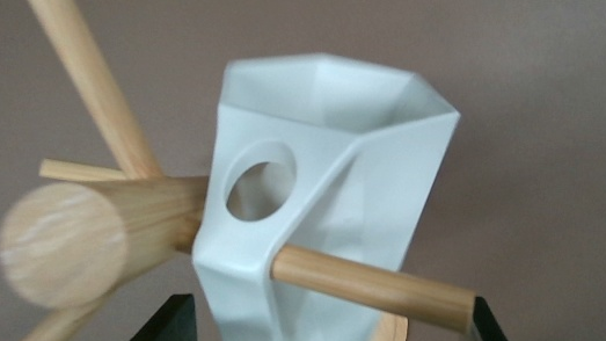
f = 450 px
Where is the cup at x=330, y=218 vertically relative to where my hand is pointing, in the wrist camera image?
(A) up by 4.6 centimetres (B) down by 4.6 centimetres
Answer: (A) up by 4.6 centimetres
